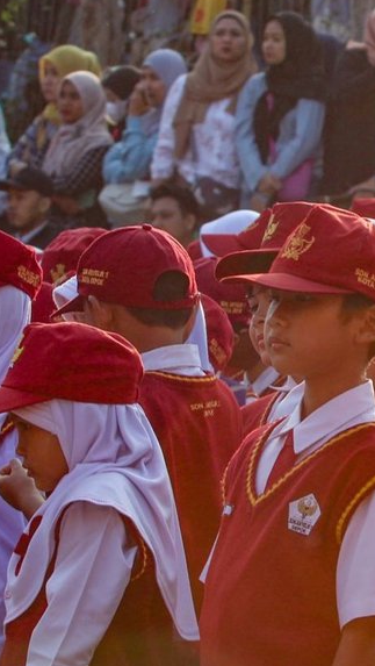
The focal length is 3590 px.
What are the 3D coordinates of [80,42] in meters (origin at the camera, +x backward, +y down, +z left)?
(-30.61, -2.48, 0.91)

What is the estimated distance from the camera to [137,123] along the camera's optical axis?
24.7m

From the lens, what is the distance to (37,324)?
27.2 ft

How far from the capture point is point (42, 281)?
1204 cm

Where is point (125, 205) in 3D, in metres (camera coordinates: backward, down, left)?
(-23.19, -0.83, 0.40)

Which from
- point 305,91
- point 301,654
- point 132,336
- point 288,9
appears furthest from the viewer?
point 288,9

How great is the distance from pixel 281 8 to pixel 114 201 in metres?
4.26

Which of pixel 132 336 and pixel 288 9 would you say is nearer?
pixel 132 336

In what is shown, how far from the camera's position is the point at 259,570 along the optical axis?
23.6ft

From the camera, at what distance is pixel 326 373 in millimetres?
7426

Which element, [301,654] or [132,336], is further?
[132,336]

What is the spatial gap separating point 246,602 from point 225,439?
8.35 feet

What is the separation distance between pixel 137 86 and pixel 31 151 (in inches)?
35.2

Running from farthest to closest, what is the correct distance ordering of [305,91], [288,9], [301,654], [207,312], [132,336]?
[288,9], [305,91], [207,312], [132,336], [301,654]

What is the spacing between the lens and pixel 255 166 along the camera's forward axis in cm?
2205

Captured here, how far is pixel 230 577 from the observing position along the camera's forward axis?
734 centimetres

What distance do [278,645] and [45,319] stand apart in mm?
4792

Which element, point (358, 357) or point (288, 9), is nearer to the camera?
point (358, 357)

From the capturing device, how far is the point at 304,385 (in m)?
7.71

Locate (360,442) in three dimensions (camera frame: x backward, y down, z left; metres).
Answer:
(-7.22, 0.22, -0.35)

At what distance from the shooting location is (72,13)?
30.9 m

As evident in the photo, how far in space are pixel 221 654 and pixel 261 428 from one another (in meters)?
0.79

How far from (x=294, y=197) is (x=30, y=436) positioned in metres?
13.9
